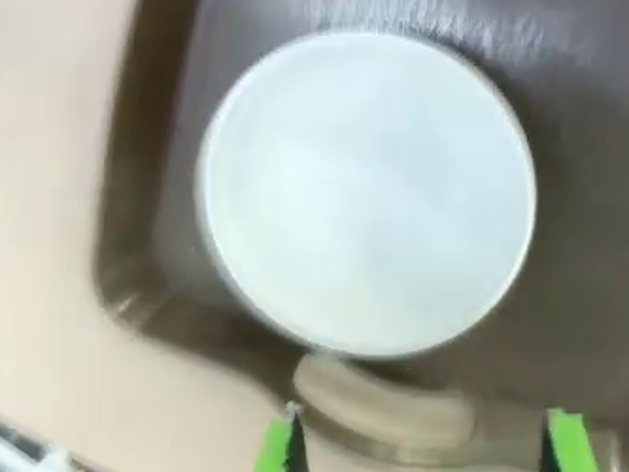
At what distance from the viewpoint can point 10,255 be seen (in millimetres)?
351

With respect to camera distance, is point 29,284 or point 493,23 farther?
point 29,284

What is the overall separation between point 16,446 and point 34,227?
36.6cm

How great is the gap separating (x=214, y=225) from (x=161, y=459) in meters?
0.186

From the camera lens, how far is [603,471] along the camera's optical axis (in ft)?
0.917

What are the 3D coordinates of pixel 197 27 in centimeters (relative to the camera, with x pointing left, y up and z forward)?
(5.1, 8.7, 27.9)

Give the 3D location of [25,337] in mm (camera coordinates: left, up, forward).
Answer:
(166, -55, 367)

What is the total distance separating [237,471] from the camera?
1.172 feet

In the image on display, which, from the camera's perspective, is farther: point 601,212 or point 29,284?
point 29,284

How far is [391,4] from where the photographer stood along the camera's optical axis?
0.833 ft

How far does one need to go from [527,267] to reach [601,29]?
102 millimetres

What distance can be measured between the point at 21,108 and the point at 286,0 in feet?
0.483

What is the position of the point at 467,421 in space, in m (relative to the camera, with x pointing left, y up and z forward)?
(-0.068, -0.085, 0.298)

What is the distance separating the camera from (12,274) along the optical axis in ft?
1.162

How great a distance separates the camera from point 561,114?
25.0cm

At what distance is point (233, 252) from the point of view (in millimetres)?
253

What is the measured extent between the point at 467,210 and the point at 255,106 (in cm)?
8.7

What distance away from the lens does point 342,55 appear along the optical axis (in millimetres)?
240

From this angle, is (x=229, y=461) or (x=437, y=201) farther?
(x=229, y=461)

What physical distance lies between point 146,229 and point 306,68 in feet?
0.390

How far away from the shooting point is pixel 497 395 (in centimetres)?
29.8

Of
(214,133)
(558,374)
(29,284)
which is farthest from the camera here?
(29,284)

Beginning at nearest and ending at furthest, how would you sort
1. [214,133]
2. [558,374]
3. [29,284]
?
[214,133] < [558,374] < [29,284]
